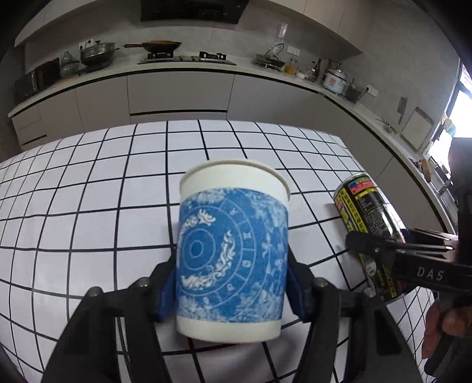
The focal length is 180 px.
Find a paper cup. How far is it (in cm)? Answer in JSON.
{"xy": [233, 220], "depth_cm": 8.1}
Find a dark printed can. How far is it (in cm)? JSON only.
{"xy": [359, 202], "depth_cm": 14.5}
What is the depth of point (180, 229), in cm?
9.3
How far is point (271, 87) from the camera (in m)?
1.184
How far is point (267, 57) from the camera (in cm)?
118.8
